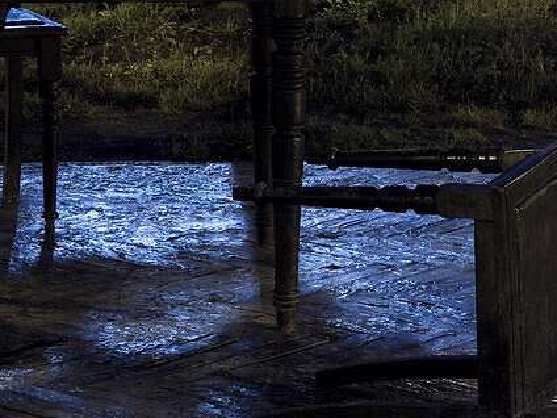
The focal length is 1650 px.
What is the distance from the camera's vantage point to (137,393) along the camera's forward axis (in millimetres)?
3711

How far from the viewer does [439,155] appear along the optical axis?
349cm

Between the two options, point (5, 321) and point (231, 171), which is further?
point (231, 171)

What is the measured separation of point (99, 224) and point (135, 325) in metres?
1.04

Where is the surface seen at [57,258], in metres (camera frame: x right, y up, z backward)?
(-0.65, -0.14, -4.82)

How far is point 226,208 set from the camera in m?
5.40

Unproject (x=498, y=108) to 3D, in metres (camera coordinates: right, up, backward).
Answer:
(0.97, 0.44, -7.29)

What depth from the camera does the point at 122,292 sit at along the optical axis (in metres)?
4.48

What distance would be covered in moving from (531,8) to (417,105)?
1936 millimetres

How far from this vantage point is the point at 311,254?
192 inches

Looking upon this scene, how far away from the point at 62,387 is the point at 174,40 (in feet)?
16.6

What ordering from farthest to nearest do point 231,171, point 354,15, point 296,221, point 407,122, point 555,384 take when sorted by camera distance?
point 354,15, point 407,122, point 231,171, point 296,221, point 555,384

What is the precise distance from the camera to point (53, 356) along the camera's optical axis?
397 cm

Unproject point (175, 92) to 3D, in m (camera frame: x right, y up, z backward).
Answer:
(-0.47, 0.52, -7.41)

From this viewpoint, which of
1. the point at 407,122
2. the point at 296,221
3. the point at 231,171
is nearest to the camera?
the point at 296,221

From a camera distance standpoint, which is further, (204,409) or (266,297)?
(266,297)

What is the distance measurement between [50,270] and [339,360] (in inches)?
43.2

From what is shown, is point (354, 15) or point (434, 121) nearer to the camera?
point (434, 121)

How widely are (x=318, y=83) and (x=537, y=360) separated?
4.47 metres

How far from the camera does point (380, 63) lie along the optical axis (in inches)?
311

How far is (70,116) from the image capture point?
7.15 meters

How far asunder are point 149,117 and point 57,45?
2.17 m

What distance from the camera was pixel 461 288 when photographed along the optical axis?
4572 millimetres
